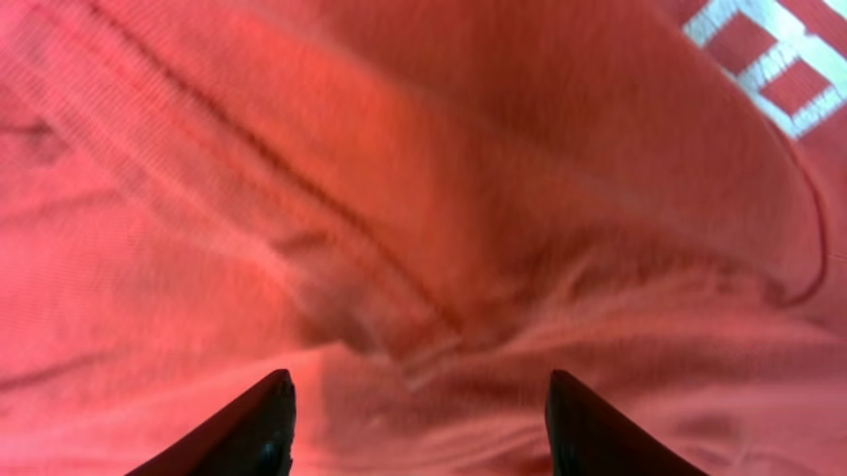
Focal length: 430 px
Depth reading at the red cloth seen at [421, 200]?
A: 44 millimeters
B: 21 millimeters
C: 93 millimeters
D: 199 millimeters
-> C
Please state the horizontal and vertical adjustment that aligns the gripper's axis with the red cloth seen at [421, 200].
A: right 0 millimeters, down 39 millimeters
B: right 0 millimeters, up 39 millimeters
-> B
